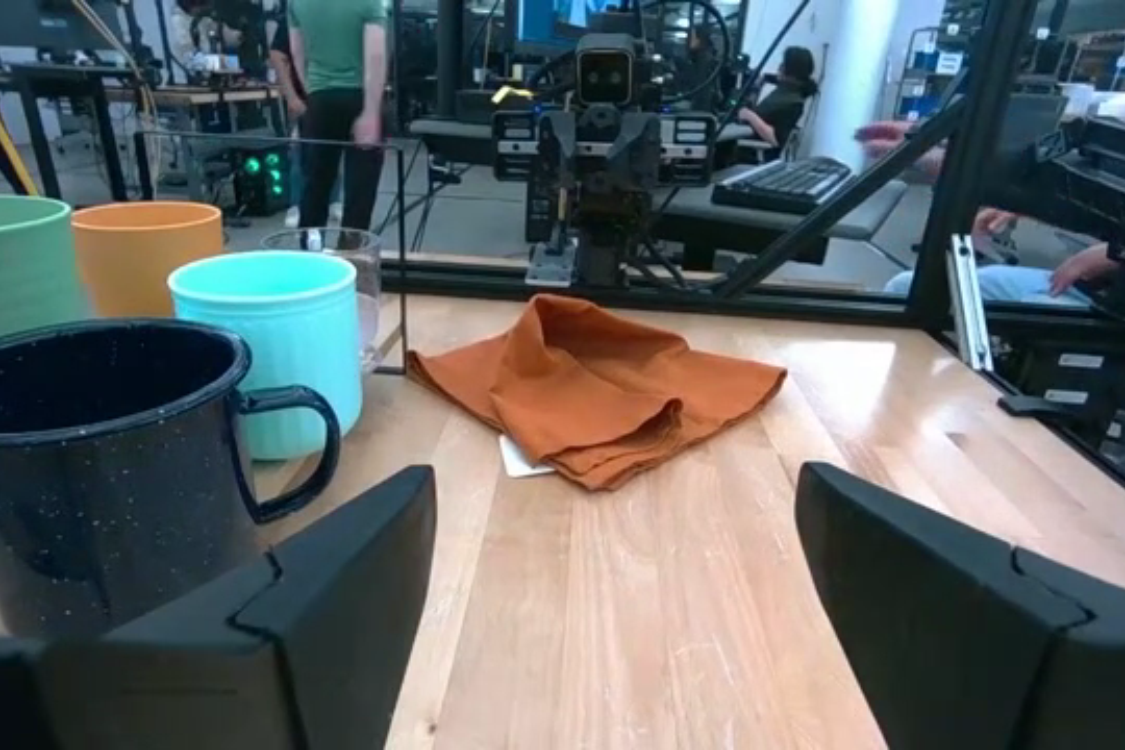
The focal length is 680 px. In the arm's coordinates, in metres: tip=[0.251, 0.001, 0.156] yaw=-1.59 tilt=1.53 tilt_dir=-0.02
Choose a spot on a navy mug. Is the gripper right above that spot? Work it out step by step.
Navy mug: pixel (86, 469)
Going straight down, the gripper lands: below the picture
Offset right in the picture: about -0.145 m
Offset up in the picture: about 0.076 m
Picture right, in the arm's axes = (cos(yaw), sin(yaw)) = (cos(-1.59), sin(-1.59)) = (-0.019, -1.000)
Picture up, in the arm's axes = (-sin(yaw), cos(yaw)) = (1.000, -0.019)
Move = offset right * picture right + offset up * picture up = -0.145 * (-0.019, -1.000) + 0.076 * (1.000, -0.019) = (0.079, 0.144) m
Goal = tip + move = (0.251, 0.001) + (0.079, 0.144) = (0.330, 0.145) m
Length of the move = sqrt(0.079^2 + 0.144^2) = 0.164 m
Lined up (within 0.02 m)? 0.164 >= 0.02, so no
